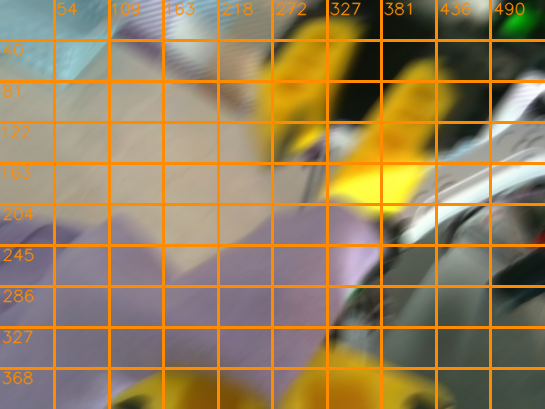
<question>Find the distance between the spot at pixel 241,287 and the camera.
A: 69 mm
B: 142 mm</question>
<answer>A</answer>
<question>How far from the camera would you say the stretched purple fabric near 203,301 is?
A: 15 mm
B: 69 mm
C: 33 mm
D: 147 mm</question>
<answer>B</answer>
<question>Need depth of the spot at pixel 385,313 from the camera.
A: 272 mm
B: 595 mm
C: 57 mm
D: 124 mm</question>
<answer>B</answer>
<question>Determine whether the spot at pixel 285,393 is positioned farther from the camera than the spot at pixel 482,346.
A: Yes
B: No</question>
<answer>B</answer>
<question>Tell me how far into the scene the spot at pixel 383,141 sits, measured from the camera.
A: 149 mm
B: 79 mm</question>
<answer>A</answer>
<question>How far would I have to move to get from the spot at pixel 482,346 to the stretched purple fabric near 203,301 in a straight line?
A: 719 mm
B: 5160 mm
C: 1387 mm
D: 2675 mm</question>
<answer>A</answer>
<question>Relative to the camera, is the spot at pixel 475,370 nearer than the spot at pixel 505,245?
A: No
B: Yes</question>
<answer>B</answer>
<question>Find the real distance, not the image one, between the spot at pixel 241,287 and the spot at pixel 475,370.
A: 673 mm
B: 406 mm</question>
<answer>A</answer>
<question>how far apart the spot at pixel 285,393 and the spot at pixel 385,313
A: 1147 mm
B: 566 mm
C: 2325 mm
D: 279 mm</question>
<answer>B</answer>
